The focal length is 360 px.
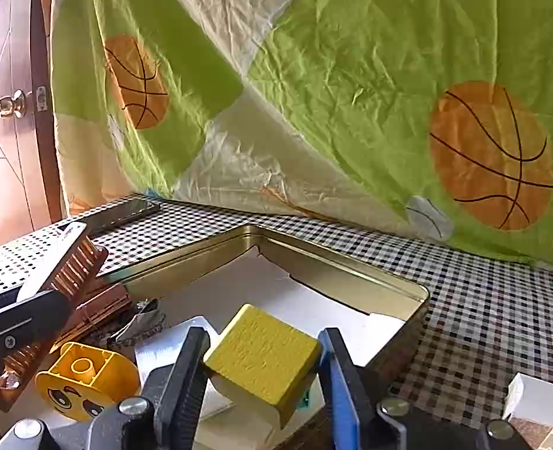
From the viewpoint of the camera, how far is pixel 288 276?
1.121 ft

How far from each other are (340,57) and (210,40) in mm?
190

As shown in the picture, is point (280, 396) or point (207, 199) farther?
point (207, 199)

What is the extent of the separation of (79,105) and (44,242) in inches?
11.80

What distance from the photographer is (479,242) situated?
38.2 centimetres

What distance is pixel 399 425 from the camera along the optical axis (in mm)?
68

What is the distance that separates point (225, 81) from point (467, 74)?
12.19 inches

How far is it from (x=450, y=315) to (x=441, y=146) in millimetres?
179

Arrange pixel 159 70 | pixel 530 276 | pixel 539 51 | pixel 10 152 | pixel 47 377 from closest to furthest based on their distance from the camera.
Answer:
pixel 47 377 → pixel 539 51 → pixel 530 276 → pixel 159 70 → pixel 10 152

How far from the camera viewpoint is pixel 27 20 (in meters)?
0.534

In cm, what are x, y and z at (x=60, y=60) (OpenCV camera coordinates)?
(-39.9, -31.5, 54.0)

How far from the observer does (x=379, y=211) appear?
444 mm

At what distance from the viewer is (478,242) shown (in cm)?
38.3

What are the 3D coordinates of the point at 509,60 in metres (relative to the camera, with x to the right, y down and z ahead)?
(0.242, -0.172, 0.288)

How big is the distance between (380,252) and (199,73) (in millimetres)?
340

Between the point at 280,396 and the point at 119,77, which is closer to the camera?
the point at 280,396

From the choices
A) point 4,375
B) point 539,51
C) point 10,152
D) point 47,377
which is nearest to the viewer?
point 4,375

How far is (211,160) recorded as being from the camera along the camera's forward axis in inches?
20.22

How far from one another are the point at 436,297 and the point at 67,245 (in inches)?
12.31

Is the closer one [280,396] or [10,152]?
[280,396]

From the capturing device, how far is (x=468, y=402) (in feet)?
0.649

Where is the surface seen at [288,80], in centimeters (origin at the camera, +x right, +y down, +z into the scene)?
(1.6, -17.5, 41.5)

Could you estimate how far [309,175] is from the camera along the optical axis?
46.8 centimetres
